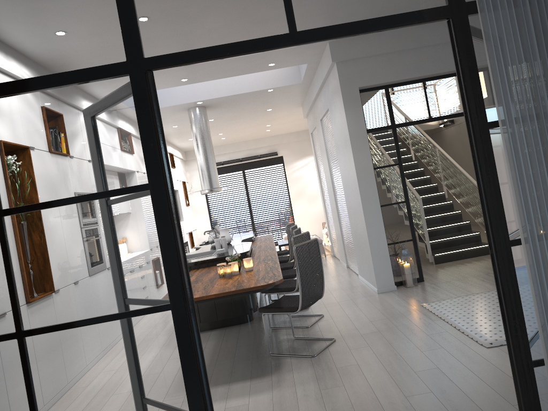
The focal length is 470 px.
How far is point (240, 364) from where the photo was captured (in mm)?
4417

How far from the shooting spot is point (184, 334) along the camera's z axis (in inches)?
78.2

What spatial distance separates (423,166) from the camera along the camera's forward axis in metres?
13.9

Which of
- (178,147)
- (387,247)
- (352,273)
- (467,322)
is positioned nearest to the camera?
(467,322)

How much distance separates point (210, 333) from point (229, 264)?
153cm

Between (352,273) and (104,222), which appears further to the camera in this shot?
(352,273)

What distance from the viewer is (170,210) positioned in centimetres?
198

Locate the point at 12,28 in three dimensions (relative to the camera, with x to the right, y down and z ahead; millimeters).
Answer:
(-1102, -695, 2000)

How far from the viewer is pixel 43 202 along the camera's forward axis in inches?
78.3

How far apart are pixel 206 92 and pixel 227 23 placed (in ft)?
20.7

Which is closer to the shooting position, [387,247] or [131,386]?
[131,386]

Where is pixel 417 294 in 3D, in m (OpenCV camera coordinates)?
(1.74, 1.24, 5.78)

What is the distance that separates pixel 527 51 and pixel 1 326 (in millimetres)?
2363

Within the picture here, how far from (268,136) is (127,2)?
41.2 feet

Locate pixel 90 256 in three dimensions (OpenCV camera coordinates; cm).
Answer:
(-77, 27, 199)

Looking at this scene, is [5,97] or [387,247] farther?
[387,247]

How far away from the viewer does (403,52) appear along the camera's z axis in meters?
6.25

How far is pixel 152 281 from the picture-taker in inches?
78.7

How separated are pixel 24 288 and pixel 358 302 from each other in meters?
4.55

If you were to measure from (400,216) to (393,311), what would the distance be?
159 centimetres

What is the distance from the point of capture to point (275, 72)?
821cm

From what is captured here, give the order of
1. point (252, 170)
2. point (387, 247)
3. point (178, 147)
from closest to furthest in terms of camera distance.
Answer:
point (387, 247) → point (178, 147) → point (252, 170)

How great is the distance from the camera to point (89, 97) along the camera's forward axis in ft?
6.57
